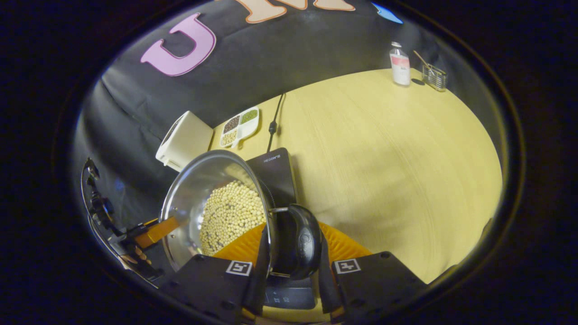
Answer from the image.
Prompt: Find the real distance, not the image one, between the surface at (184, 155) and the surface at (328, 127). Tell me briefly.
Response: It comes to 42 cm.

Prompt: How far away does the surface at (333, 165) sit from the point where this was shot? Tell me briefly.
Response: I'd say 19 cm.

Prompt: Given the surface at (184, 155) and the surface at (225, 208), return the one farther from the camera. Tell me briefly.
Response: The surface at (184, 155) sits farther back.

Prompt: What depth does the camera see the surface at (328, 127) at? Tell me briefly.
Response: I'd estimate 23 cm.

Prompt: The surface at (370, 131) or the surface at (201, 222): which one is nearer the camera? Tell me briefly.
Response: That's the surface at (370, 131).

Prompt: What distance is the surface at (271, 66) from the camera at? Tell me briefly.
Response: The camera is 38 cm from the surface at (271, 66).

